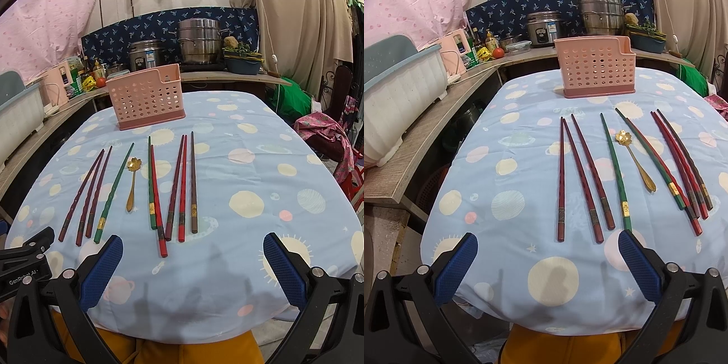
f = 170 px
* **distance between the blue patterned tablecloth seen at column 249, row 182 and the gold flower-bowl spoon seen at column 131, row 184:** 7 inches
* **camera-to-blue patterned tablecloth seen at column 249, row 182 distance:** 10 inches
* **the pink perforated utensil holder seen at column 148, row 98 to the surface at column 325, row 269 dist:** 19 inches
